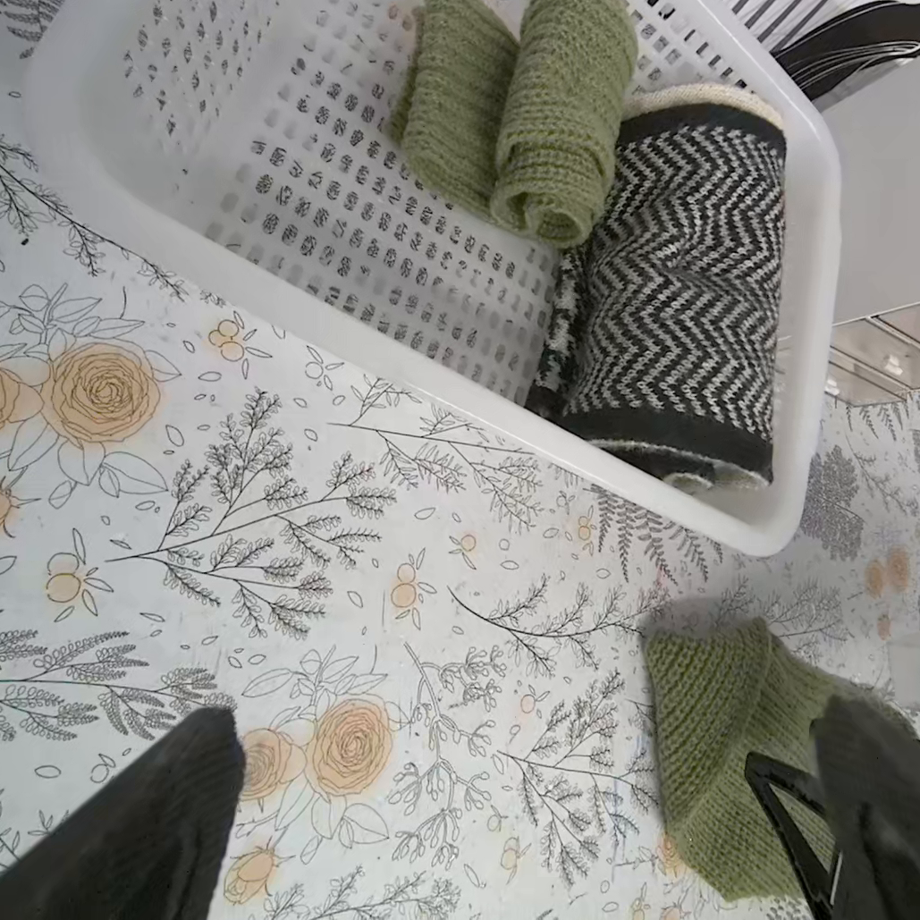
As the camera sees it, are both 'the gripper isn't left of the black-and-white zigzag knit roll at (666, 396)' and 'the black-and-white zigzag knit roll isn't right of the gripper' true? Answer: no
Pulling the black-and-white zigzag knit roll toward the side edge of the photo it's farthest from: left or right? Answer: left
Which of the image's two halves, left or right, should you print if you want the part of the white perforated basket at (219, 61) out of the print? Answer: right
